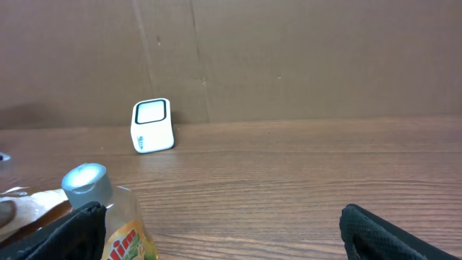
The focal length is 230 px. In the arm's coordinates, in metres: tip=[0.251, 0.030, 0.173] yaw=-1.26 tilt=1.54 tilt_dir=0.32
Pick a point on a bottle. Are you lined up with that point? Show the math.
Bottle: at (87, 186)
Where the gripper would land if lowered vertically: below the picture
Gap right in the picture ≈ -0.109 m
Gap up in the picture ≈ 0.066 m
Picture right, in the arm's axes = (cos(yaw), sin(yaw)) = (cos(-1.26), sin(-1.26)) = (0.306, -0.952)
Picture up, in the arm's axes = (-sin(yaw), cos(yaw)) = (0.952, 0.306)
Move = gap right · picture right + gap up · picture up = -0.109 · (0.306, -0.952) + 0.066 · (0.952, 0.306) = (0.029, 0.124) m
New position = tip + move = (0.251, 0.030) + (0.029, 0.124) = (0.280, 0.154) m
Length of the move = √(0.029² + 0.124²) = 0.127 m
Lined up (within 0.02 m)? 0.127 ≥ 0.02, so no
